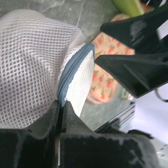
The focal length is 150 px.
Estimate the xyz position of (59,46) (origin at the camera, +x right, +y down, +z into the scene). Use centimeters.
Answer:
(-2.7, -4.1, 16.2)

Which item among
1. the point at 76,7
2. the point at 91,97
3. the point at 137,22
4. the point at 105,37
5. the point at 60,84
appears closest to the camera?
the point at 60,84

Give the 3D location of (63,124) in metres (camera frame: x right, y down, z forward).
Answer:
(-0.012, 0.023, 0.085)

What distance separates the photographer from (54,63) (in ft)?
0.50

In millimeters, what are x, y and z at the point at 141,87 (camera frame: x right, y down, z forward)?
(79, 5, 216)

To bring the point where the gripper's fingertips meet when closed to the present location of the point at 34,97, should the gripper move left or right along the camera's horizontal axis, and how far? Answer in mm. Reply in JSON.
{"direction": "left", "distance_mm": 28}

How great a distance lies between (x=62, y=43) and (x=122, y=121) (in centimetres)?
60.9

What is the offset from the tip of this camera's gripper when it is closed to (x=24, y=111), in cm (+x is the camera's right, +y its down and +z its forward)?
(-3.7, 0.8, -0.7)

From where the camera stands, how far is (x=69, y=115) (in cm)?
9.9

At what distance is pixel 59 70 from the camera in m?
0.15

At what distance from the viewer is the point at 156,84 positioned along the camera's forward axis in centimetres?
19.9

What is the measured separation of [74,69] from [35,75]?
39 mm

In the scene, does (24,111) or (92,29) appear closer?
(24,111)

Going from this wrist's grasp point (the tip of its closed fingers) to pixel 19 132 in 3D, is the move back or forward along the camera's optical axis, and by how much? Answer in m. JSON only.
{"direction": "back", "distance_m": 0.115}

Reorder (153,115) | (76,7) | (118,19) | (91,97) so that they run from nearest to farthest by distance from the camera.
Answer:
(76,7) → (91,97) → (118,19) → (153,115)

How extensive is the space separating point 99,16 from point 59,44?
0.31 m

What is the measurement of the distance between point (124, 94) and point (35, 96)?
532 mm

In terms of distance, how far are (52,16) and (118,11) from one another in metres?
0.29

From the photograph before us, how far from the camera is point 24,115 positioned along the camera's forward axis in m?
0.14

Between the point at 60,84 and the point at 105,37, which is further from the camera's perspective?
the point at 105,37

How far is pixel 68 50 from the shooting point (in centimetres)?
15.6

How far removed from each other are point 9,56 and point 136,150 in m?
0.15

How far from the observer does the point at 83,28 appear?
37.5 cm

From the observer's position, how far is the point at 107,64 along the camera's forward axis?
8.01 inches

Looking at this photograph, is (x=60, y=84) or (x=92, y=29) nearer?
(x=60, y=84)

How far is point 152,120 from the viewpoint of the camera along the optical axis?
2.500ft

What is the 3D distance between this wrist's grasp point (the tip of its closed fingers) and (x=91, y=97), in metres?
0.25
